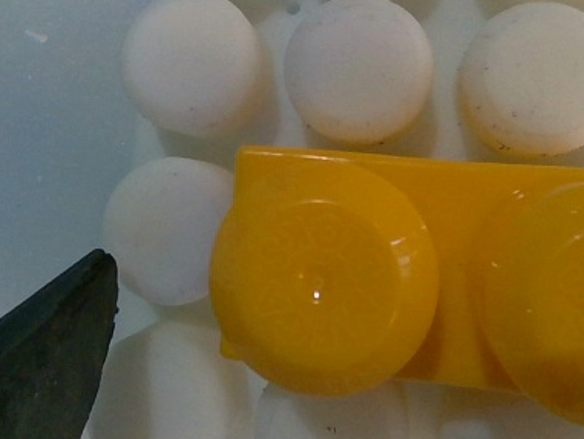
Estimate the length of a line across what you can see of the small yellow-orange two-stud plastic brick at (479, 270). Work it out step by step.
Real span ~ 2.9 cm
Edge pixels: (470, 387), (488, 165)
Span in the image = sqrt((488 - 470)**2 + (387 - 165)**2) = 223 px
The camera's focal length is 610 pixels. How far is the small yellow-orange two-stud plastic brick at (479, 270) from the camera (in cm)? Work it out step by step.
Depth = focal length * real span / span in the image = 610 * 2.9 / 223 = 7.9 cm
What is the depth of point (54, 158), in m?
0.145
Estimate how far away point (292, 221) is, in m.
0.070
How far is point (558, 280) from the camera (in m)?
0.065
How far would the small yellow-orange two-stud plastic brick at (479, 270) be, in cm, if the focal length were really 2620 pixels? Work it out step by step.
Depth = focal length * real span / span in the image = 2620 * 2.9 / 223 = 34.1 cm
